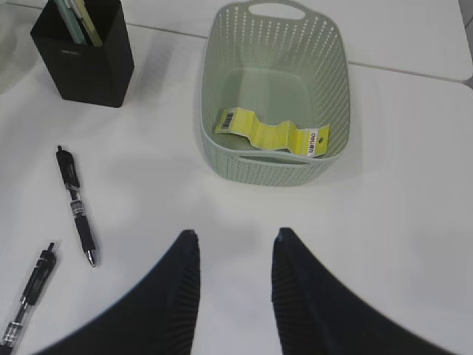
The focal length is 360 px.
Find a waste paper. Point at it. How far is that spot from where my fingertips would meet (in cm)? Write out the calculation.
Where the fingertips would meet: pixel (234, 239), depth ~ 12.1 cm
Waste paper: pixel (273, 133), depth ~ 44.8 cm
Forward = object depth - fingertip depth = 44.8 - 12.1 = 32.7 cm
Right of the fingertips ~ 4.4 cm
Down from the fingertips ~ -6.2 cm
Total distance = sqrt(forward**2 + right**2 + down**2) = sqrt(32.7**2 + 4.4**2 + (-6.2)**2) = 33.6 cm
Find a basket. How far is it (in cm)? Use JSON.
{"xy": [273, 95], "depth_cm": 48.5}
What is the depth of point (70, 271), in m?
0.358
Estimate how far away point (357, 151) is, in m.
0.454
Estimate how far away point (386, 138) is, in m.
0.467
